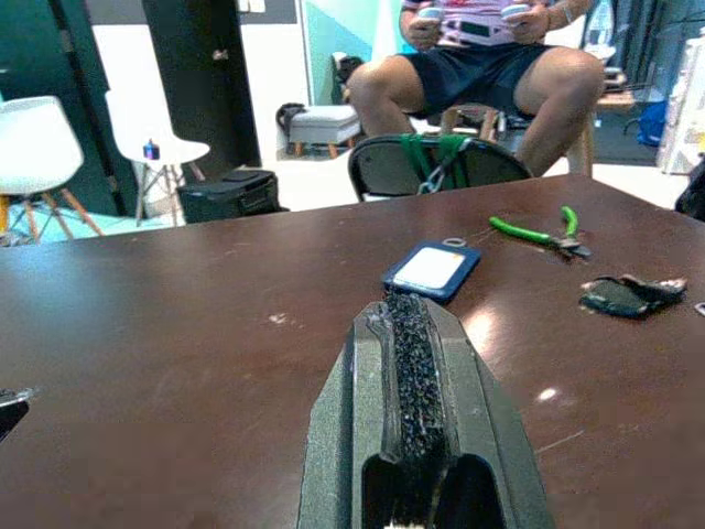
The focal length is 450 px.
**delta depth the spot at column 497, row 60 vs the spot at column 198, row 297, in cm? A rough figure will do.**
Approximately 70 centimetres

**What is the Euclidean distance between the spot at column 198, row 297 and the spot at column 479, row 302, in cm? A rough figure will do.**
Approximately 26 centimetres

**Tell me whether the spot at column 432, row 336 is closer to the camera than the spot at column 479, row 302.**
Yes

